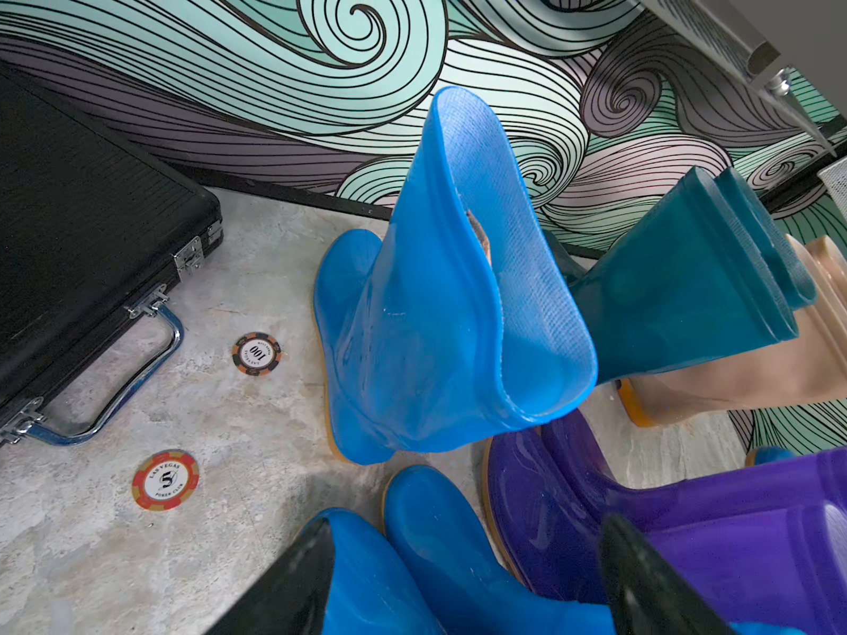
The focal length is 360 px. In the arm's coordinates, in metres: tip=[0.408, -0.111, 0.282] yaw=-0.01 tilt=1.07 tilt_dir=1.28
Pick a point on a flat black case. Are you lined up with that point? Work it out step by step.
Flat black case: at (48, 247)
Where the gripper would land, going straight down: (326, 541)
Offset right in the image ≈ -0.226 m
Offset up in the image ≈ 0.167 m
Image right, in the arm's axes = (cos(yaw), sin(yaw)) = (cos(-0.01), sin(-0.01)) = (1.000, -0.010)
Image up, in the arm's axes = (-sin(yaw), cos(yaw)) = (0.010, 1.000)
Move = offset right · image right + offset up · image up = -0.226 · (1.000, -0.010) + 0.167 · (0.010, 1.000) = (-0.224, 0.169) m
New position = tip + move = (0.408, -0.111) + (-0.224, 0.169) = (0.184, 0.058) m
Distance to move = √((-0.224)² + 0.169²) = 0.281 m
Lined up (within 0.02 m)? 0.281 ≥ 0.02, so no
